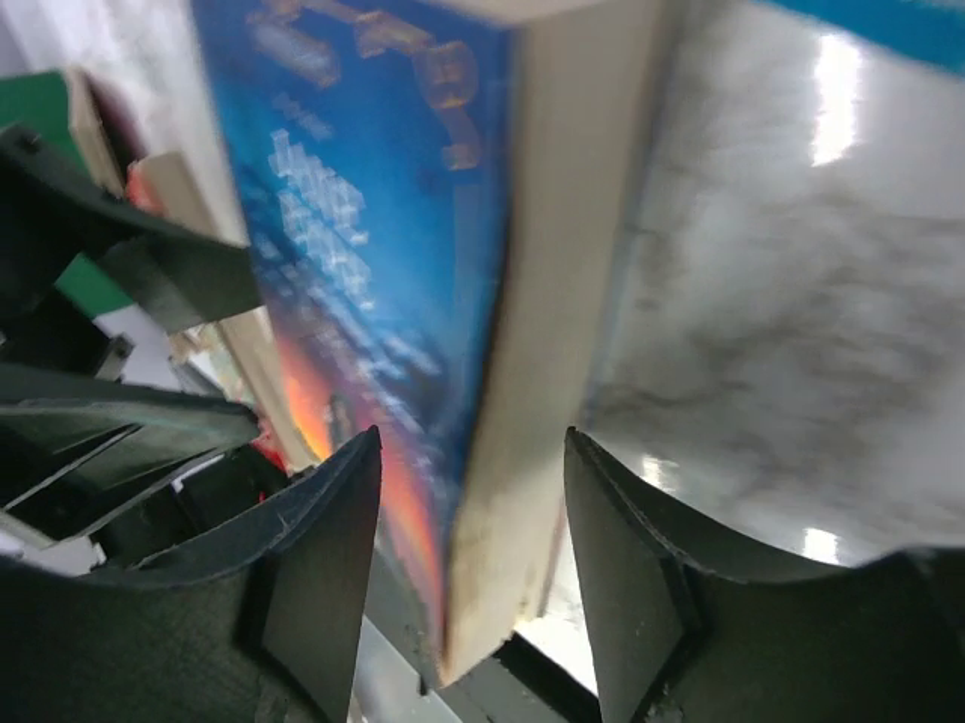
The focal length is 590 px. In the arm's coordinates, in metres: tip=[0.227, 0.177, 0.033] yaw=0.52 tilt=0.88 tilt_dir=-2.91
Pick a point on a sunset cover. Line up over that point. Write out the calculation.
Sunset cover: pixel (379, 303)
Spot straight below the gripper: (472, 444)
Gap right in the image ~ -0.025 m
Gap up in the image ~ 0.033 m
Image right, in the arm's axes = (cos(yaw), sin(yaw)) = (cos(0.52), sin(0.52)) = (0.868, 0.497)
Image up, in the arm's axes = (-sin(yaw), cos(yaw)) = (-0.497, 0.868)
Move = gap right * image right + gap up * image up = -0.025 * (0.868, 0.497) + 0.033 * (-0.497, 0.868) = (-0.038, 0.016) m
Goal = tip + move = (0.227, 0.177) + (-0.038, 0.016) = (0.189, 0.193) m
Distance to move = sqrt((-0.038)**2 + 0.016**2) = 0.041 m
Lined up before the move (within 0.02 m)? 0.041 >= 0.02, so no
